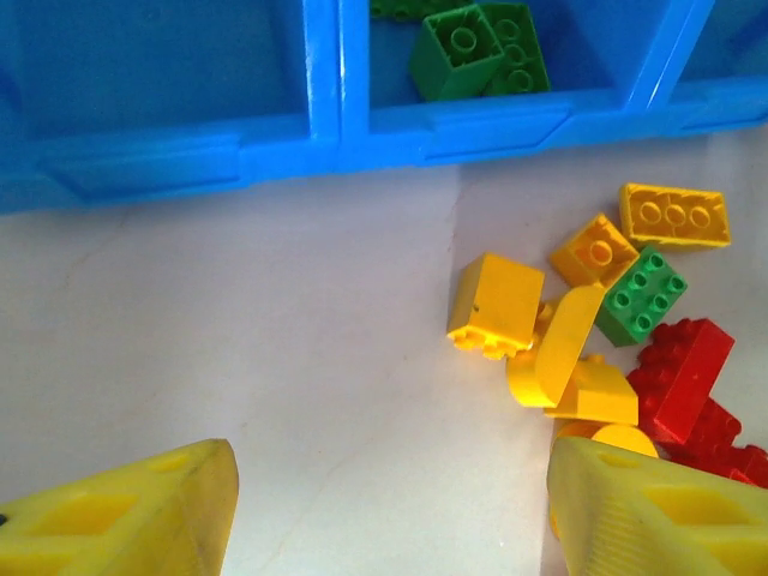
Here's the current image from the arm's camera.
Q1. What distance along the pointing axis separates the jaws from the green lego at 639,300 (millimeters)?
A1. Approx. 151 millimeters.

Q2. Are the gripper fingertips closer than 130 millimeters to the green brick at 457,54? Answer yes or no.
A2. no

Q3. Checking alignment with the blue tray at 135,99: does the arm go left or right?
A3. Easy: left.

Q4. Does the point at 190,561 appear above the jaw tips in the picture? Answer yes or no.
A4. No.

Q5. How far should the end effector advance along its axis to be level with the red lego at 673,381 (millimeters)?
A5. Still 117 millimeters.

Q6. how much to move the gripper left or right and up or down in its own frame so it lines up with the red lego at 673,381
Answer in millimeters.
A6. To line the gripper up with the red lego at 673,381 in its own frame, it should move 138 millimeters to the right and 67 millimeters down.

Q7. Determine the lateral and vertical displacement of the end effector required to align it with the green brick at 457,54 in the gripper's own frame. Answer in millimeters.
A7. You'd move 34 millimeters to the right and 75 millimeters up.

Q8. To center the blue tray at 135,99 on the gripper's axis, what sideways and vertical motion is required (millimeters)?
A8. To line the gripper up with the blue tray at 135,99 in its own frame, it should move 130 millimeters to the left and 55 millimeters up.

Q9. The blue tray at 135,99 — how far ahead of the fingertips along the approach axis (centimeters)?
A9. 19 centimeters along the approach axis.

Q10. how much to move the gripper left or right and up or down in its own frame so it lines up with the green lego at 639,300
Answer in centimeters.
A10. The sideways and vertical offset from the gripper's axis to the green lego at 639,300 is 13 centimeters to the right and 4 centimeters down.

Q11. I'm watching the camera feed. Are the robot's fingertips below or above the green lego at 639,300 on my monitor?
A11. In the camera image, the robot's fingertips are below the green lego at 639,300.

